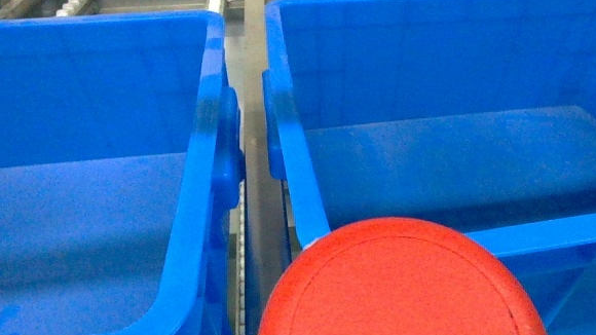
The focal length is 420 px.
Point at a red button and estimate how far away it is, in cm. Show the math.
Location: (406, 321)
Opposite edges: (263, 312), (536, 312)
Size in pixels = 536 − 263 = 273 px
Real size ≈ 4.6 cm
Depth = focal length × real size ÷ size in pixels = 420 × 4.6 ÷ 273 = 7.1 cm
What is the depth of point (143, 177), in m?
0.438
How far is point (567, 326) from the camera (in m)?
0.275
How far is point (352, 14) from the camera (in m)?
0.404
